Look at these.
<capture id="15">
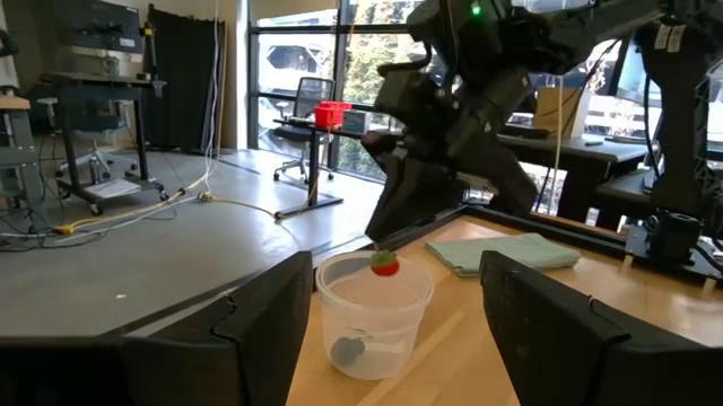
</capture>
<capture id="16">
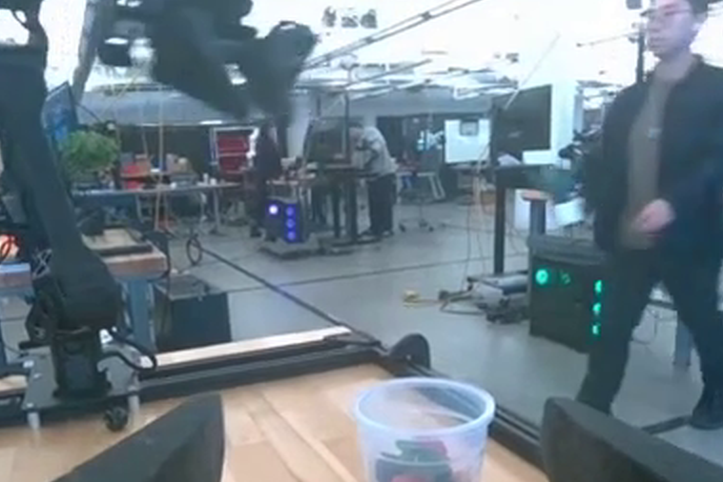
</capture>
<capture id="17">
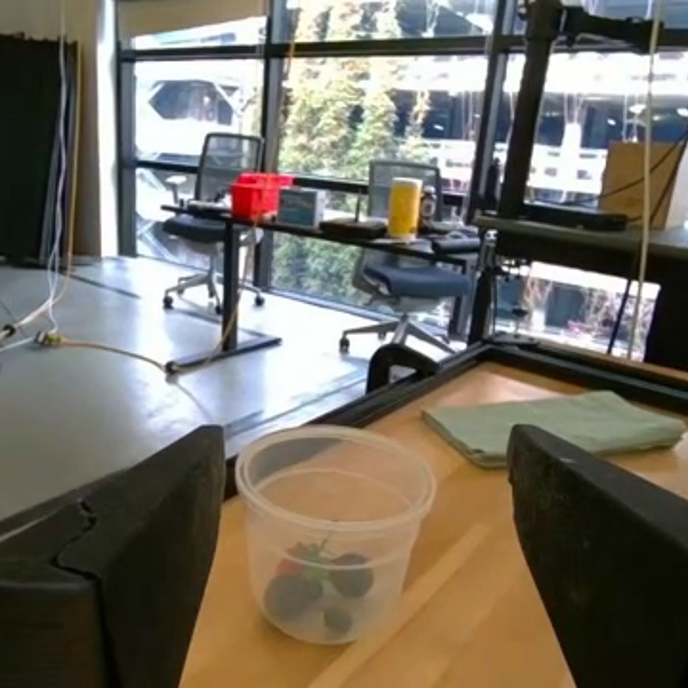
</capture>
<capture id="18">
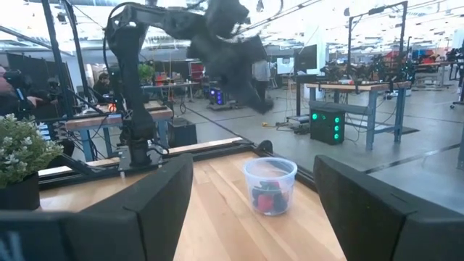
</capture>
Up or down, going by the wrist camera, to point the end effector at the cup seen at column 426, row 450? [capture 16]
Down

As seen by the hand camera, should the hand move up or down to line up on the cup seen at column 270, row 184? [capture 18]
Down

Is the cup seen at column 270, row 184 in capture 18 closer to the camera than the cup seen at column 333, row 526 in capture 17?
No

